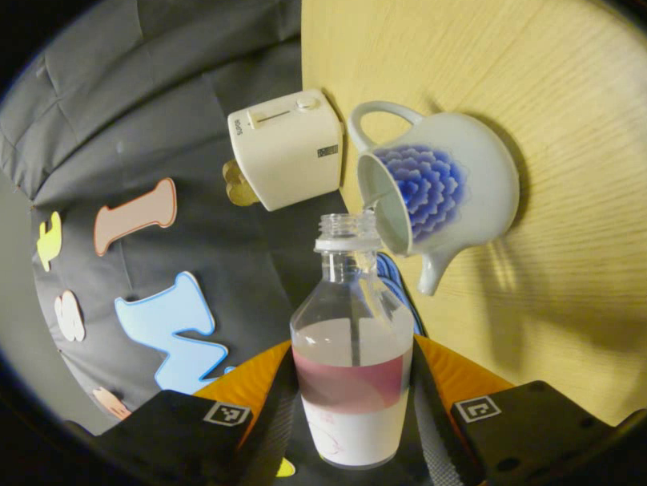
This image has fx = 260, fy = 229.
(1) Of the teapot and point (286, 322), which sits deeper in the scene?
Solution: Point (286, 322).
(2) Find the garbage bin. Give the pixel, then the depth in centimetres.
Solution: I'd need a view that shows the garbage bin, and this one doesn't.
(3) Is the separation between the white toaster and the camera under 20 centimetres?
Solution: No.
